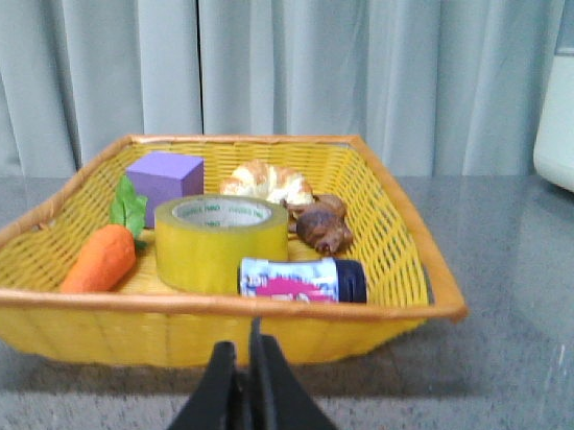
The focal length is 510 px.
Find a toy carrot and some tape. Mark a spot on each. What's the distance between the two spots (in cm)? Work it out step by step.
Toy carrot: pixel (106, 256), depth ≈ 39.3 cm
Tape: pixel (206, 234), depth ≈ 37.2 cm
Gap across the image ≈ 7.9 cm
Depth gap = 39.3 - 37.2 = 2.1 cm
Total distance = sqrt(gap across the image^2 + depth gap^2) = sqrt(7.9^2 + 2.1^2) = 8.2 cm
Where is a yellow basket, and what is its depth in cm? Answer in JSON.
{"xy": [97, 328], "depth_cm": 27.6}
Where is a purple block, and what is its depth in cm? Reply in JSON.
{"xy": [162, 176], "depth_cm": 48.8}
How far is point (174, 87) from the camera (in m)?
0.733
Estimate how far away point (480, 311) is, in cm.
37.6
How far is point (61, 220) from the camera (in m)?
0.436
